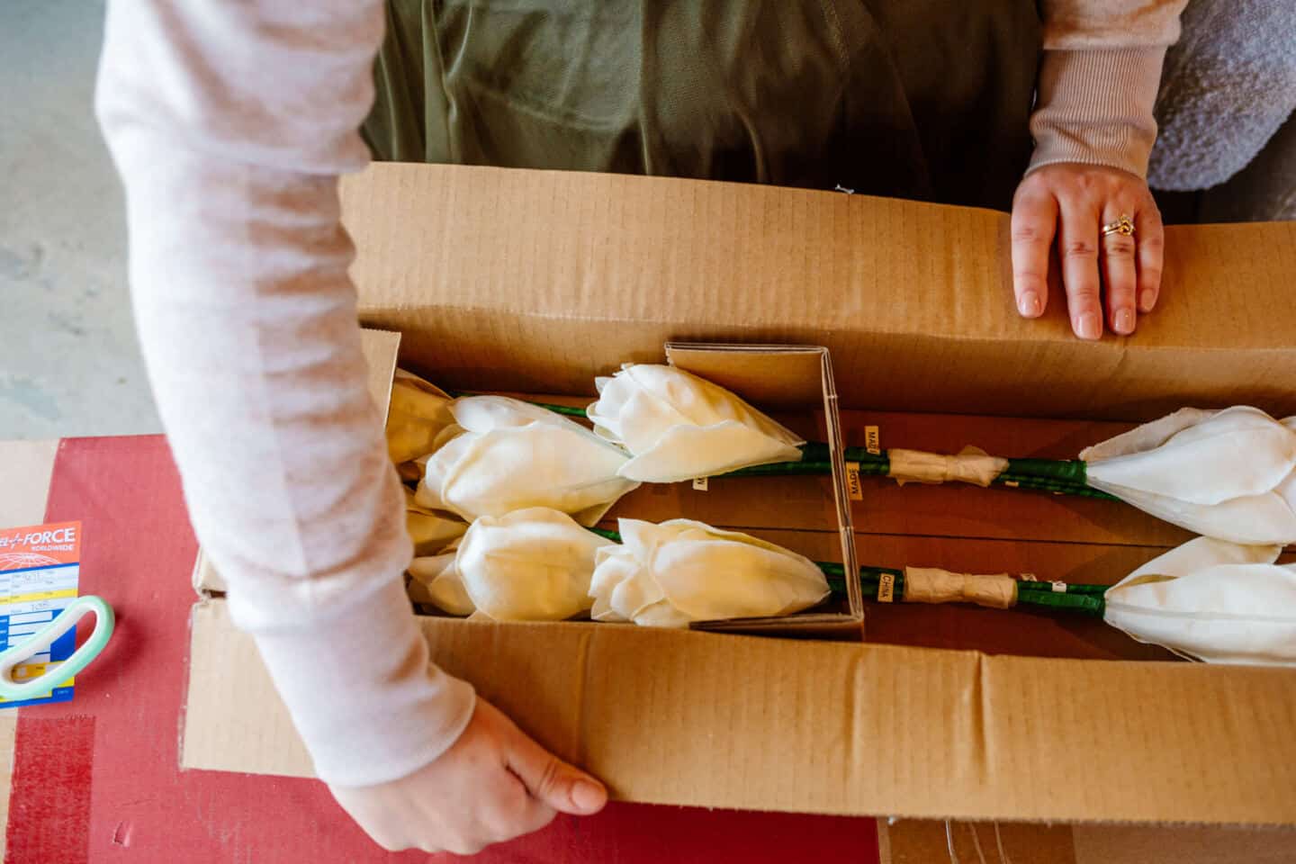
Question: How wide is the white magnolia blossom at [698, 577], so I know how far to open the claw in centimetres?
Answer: ~6.9 cm

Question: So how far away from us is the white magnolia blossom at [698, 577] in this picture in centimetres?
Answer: ~82.5 cm

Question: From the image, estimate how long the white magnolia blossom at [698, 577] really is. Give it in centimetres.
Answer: ~16.5 cm

